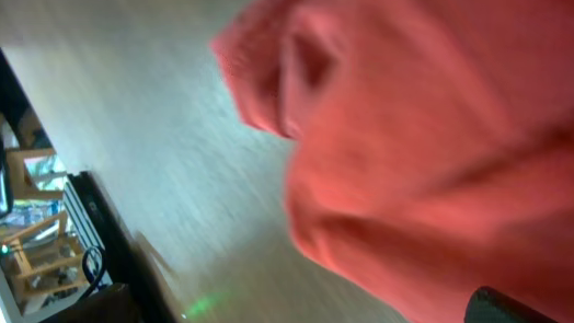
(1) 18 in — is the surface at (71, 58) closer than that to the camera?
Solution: yes
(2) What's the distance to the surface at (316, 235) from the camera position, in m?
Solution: The camera is 0.133 m from the surface at (316, 235).
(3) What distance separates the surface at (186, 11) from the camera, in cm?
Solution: Roughly 22.4 cm from the viewpoint.
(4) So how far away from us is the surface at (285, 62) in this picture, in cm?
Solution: Roughly 14.0 cm.
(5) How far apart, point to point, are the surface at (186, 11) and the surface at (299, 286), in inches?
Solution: 7.1 in or so.
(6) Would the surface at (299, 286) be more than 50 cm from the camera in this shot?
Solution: no
